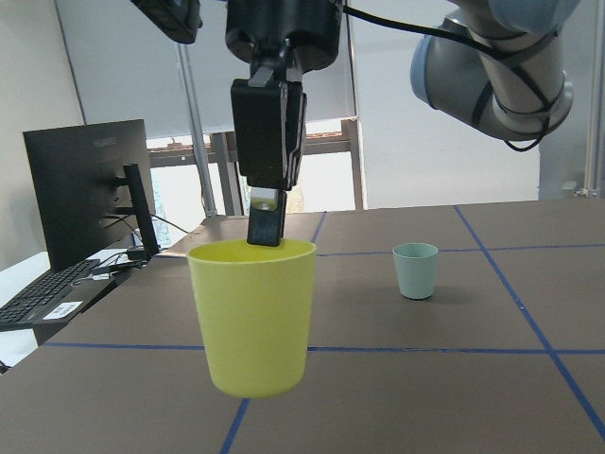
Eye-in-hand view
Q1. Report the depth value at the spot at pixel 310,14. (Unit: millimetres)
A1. Approx. 285 millimetres.

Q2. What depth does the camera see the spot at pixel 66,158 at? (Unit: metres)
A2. Approx. 0.997 metres.

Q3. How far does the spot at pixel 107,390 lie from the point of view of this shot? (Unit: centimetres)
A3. Approx. 60.6 centimetres.

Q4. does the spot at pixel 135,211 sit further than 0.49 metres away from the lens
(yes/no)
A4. Yes.

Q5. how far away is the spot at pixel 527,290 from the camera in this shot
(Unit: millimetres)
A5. Approx. 772 millimetres.

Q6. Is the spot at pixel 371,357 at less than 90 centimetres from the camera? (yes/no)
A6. Yes.

